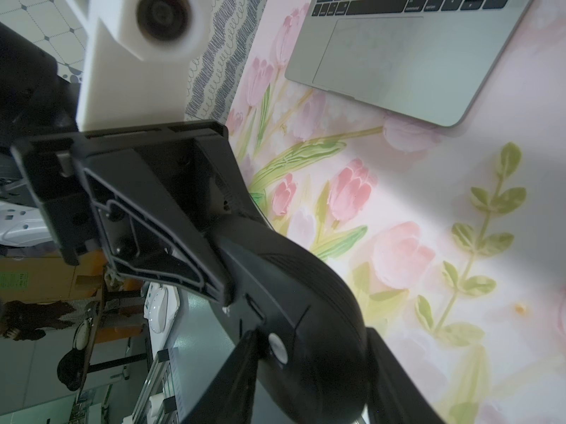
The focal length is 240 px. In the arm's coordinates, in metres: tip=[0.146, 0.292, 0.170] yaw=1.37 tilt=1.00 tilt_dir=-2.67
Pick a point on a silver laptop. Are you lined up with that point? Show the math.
Silver laptop: at (408, 56)
Going straight down, the gripper lands at: (309, 342)
Offset right in the image ≈ 0.004 m
Offset up in the image ≈ 0.232 m
Image right, in the arm's axes = (cos(yaw), sin(yaw)) = (cos(1.37), sin(1.37)) = (0.199, 0.980)
Image up, in the arm's axes = (-sin(yaw), cos(yaw)) = (-0.980, 0.199)
Move = offset right × image right + offset up × image up = 0.004 × (0.199, 0.980) + 0.232 × (-0.980, 0.199) = (-0.227, 0.050) m
New position = tip + move = (0.146, 0.292) + (-0.227, 0.050) = (-0.081, 0.342) m
Length of the move = √((-0.227)² + 0.050²) = 0.232 m
Lined up (within 0.02 m)? 0.232 ≥ 0.02, so no
